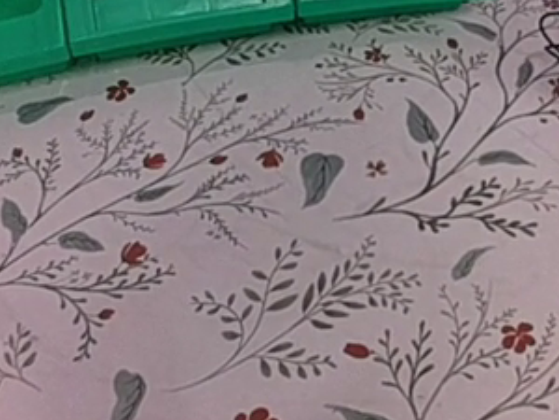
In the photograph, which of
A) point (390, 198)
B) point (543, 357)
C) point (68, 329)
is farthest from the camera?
point (390, 198)

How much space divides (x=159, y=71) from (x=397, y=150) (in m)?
0.141

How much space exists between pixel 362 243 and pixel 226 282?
0.058m

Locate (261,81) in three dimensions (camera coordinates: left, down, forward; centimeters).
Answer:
(1.0, -6.8, 33.4)

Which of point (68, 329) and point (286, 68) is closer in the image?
point (68, 329)

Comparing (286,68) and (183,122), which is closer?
(183,122)

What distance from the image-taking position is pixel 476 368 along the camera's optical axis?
0.223 meters

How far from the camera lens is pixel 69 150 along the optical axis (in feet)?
1.015

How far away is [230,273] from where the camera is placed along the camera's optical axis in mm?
257

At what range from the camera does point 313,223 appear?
0.891ft

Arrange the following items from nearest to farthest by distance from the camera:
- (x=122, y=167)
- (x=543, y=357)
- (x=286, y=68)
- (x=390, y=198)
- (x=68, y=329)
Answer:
(x=543, y=357) → (x=68, y=329) → (x=390, y=198) → (x=122, y=167) → (x=286, y=68)

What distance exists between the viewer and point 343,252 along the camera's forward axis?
26.1cm

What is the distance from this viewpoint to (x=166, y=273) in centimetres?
25.9

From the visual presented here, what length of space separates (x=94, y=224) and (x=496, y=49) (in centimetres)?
24.0

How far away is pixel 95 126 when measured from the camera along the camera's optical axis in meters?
0.319

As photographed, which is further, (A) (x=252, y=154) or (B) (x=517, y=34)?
(B) (x=517, y=34)

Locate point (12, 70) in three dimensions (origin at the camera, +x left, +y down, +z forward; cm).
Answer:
(14.4, -7.1, 31.5)

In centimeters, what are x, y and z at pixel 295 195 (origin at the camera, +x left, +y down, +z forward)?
(-0.7, -0.7, 28.2)

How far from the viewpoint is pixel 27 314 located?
0.820 feet

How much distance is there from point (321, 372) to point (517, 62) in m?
0.216

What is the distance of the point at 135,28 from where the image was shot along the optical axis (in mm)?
315

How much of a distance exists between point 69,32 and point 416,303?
21.6 cm

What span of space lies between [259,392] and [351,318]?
0.151 feet
